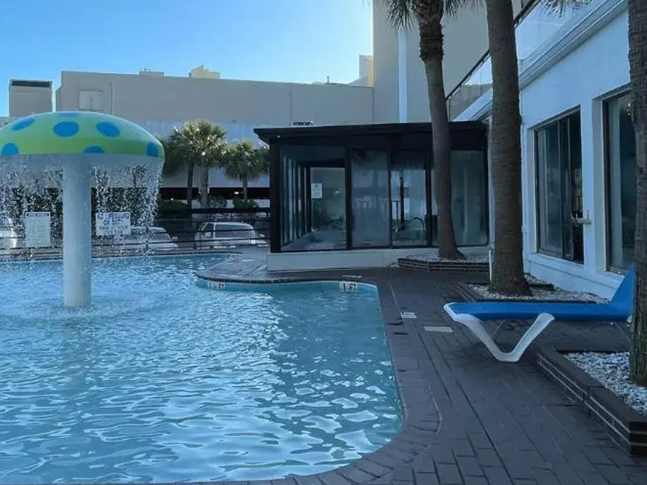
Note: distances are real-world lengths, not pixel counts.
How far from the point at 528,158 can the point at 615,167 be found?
4725 mm

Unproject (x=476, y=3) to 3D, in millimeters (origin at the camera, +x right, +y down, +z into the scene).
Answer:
(3440, -5534, 15513)

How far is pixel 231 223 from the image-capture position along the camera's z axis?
23966mm

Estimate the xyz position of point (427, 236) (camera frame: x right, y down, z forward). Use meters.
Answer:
(2.35, -0.18, 16.10)

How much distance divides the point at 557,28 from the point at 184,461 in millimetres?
9222

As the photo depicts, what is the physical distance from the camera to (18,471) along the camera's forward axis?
404 cm

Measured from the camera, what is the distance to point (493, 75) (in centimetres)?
946

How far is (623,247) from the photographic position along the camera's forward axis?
9154 mm

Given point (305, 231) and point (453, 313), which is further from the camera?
point (305, 231)

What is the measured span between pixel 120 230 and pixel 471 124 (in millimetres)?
11186

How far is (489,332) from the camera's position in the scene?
7066 millimetres

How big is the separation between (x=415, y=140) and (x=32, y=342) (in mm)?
10615

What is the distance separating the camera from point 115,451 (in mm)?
4449

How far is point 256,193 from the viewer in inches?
1689

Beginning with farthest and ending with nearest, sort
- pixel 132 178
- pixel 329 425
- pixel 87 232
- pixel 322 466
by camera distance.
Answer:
1. pixel 132 178
2. pixel 87 232
3. pixel 329 425
4. pixel 322 466

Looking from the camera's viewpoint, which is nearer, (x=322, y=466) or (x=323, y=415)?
(x=322, y=466)

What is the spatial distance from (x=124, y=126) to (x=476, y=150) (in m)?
9.77

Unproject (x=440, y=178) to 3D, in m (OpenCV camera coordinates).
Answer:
(2.32, -1.36, 14.04)

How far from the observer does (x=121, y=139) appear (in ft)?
27.9

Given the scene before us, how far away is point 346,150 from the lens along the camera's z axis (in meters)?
15.6

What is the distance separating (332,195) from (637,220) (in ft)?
36.7

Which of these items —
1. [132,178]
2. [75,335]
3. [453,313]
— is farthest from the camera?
[132,178]
